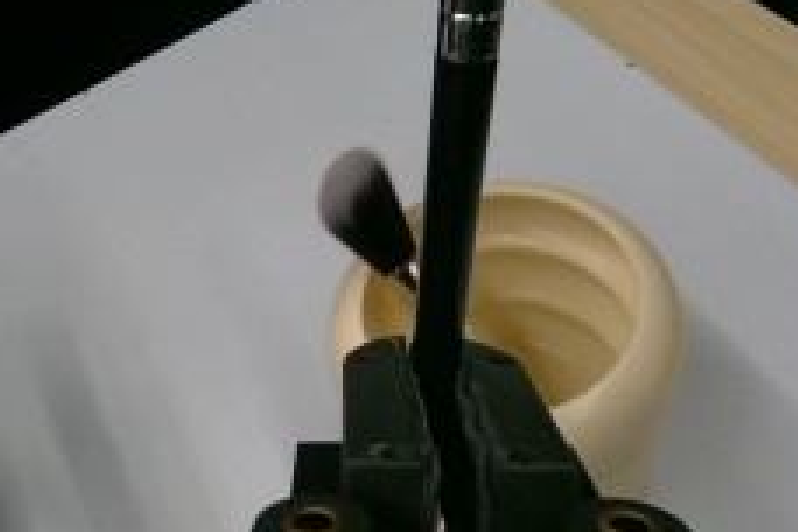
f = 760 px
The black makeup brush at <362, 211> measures 18 mm across.
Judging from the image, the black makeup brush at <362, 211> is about 37 mm long.
